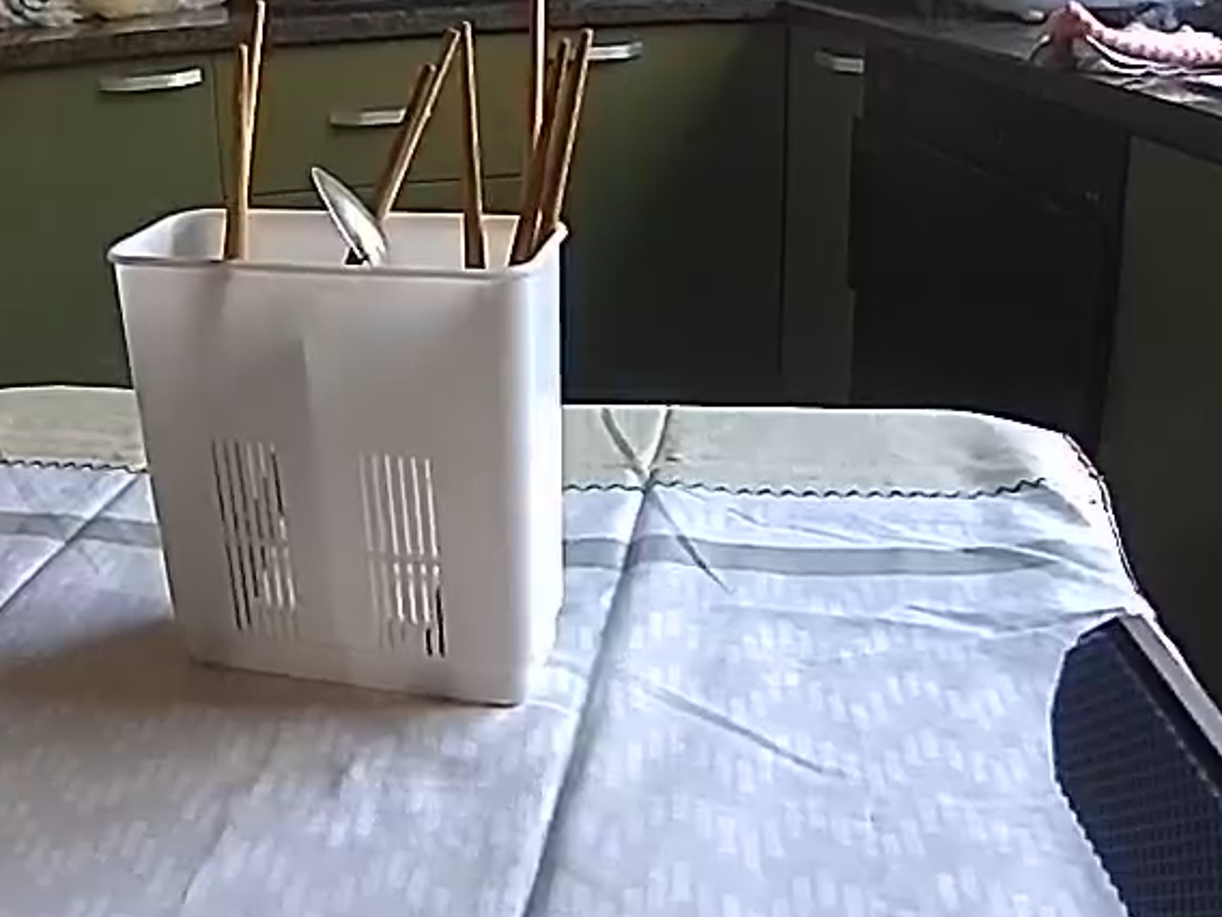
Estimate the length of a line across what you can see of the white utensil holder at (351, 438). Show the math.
Physical size ~ 14.0 cm
Edges: (146, 453), (560, 458)
Size in the image = sqrt((560 - 146)**2 + (458 - 453)**2) = 414 px
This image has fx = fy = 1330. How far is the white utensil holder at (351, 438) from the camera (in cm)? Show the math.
Depth = focal length * physical size / size in the image = 1330 * 14.0 / 414 = 45.0 cm
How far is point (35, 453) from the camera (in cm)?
65.2
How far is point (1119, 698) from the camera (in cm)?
9.4
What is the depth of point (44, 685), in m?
0.449
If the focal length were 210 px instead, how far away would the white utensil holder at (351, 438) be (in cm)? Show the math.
Depth = focal length * physical size / size in the image = 210 * 14.0 / 414 = 7.1 cm
